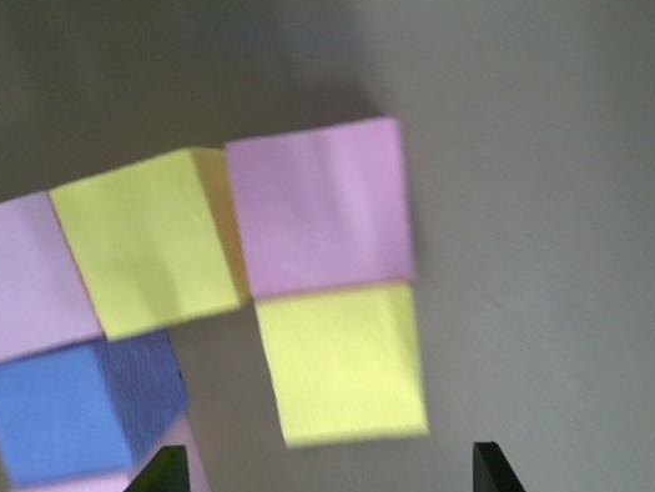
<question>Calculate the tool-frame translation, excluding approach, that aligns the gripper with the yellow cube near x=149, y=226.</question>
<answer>Left by 6.9 cm / up by 7.5 cm</answer>
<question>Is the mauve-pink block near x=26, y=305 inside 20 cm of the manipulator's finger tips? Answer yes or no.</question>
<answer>Yes</answer>
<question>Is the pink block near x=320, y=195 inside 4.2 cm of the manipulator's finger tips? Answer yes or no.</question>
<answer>No</answer>
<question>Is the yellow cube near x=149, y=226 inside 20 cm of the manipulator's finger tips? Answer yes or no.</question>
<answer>Yes</answer>
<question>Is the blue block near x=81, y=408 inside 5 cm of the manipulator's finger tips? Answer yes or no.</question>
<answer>No</answer>
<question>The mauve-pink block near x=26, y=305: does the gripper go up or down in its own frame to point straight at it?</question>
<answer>Up</answer>
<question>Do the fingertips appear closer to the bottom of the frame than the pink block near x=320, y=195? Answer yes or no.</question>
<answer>Yes</answer>
